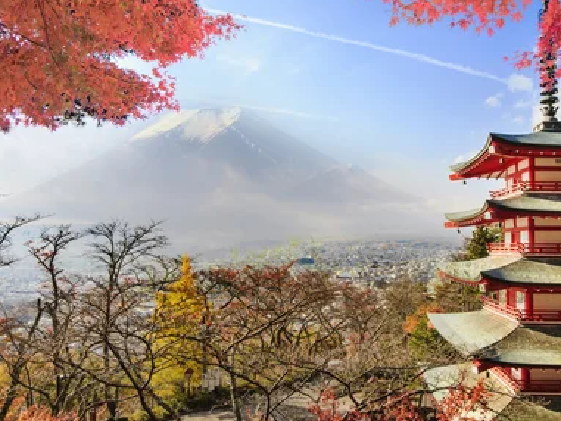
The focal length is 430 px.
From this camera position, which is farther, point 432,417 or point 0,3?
point 432,417

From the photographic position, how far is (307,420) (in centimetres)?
1229

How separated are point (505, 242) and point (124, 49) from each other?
26.4ft

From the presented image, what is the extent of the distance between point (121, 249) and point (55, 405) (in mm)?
4750

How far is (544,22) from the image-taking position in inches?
108

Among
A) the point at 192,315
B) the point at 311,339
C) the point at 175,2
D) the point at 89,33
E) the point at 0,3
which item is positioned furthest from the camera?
the point at 311,339

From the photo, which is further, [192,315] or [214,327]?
[192,315]

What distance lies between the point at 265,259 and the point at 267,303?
40.5ft

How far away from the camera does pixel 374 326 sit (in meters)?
20.2

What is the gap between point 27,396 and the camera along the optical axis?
1401 cm

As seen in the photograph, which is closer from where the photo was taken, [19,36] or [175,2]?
[19,36]

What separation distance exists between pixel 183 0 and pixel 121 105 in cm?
121

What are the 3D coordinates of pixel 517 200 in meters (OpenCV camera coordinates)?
(4.42, -0.17, 7.51)

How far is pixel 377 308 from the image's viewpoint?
2128 centimetres

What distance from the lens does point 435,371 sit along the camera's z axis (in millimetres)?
9908

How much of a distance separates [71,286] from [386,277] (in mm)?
27928

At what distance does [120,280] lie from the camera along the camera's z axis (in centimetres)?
1347

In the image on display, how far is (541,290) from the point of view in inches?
266

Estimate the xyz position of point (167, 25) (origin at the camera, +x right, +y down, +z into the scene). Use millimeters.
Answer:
(-954, -1583, 3804)

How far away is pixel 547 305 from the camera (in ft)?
23.6

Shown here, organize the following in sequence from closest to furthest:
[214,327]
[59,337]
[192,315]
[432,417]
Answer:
[59,337]
[214,327]
[432,417]
[192,315]

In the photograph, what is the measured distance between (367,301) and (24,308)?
13.9 m

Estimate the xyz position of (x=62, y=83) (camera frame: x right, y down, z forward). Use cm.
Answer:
(-138, -81, 289)
